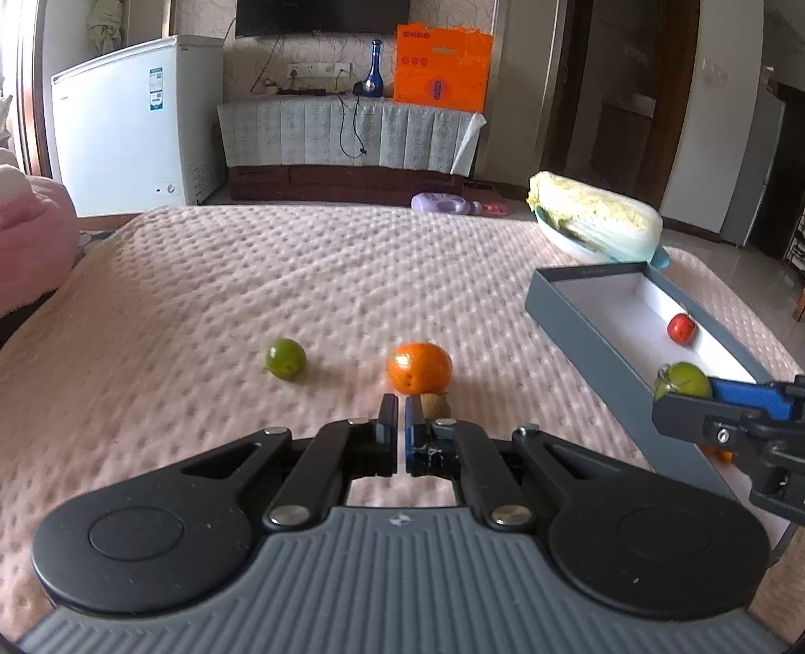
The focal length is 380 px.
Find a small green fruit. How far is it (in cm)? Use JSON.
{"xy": [286, 359], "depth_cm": 23.4}
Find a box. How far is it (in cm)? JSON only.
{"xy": [443, 67], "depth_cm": 136.6}
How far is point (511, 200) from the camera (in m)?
2.098
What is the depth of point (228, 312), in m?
0.294
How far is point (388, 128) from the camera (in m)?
1.539
